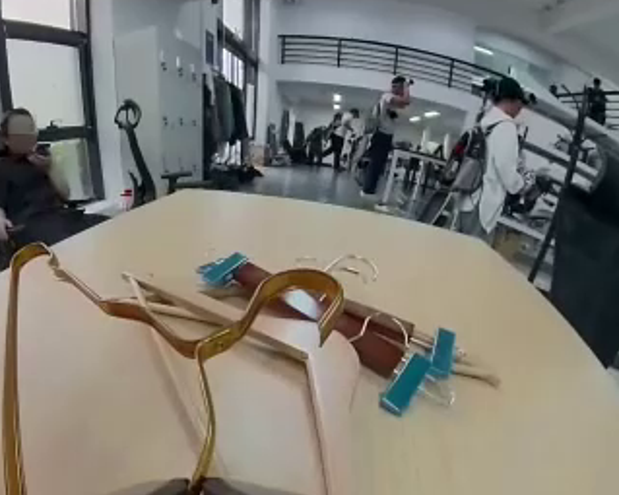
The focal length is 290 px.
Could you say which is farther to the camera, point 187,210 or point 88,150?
point 88,150

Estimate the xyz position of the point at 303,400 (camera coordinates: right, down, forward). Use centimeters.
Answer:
(0.2, 11.7, 21.3)

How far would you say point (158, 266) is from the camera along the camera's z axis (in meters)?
0.392

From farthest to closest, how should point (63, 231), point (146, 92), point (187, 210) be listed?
point (146, 92)
point (63, 231)
point (187, 210)

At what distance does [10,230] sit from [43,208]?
30.8cm

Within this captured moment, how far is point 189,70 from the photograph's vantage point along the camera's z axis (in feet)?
8.909

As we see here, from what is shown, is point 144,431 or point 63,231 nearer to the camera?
point 144,431

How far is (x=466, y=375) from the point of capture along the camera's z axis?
0.299 metres

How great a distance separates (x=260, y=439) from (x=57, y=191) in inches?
70.57

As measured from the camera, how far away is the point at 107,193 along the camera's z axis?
252.9 centimetres

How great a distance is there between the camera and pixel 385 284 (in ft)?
1.529

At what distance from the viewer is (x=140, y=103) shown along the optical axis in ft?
7.414

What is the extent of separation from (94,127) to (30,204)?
64.32 inches

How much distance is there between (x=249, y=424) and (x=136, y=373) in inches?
4.04

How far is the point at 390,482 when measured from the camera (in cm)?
16.4

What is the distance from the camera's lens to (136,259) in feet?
1.337

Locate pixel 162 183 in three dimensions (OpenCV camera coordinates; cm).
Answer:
(-120.6, -61.1, 236.3)

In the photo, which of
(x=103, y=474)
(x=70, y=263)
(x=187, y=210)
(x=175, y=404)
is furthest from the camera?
(x=187, y=210)

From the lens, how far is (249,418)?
0.184 metres

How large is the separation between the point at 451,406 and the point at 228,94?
14.555 ft

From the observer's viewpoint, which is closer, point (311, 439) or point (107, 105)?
point (311, 439)

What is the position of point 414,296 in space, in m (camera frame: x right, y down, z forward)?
(0.156, 0.065, 0.451)

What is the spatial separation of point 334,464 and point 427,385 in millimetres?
146
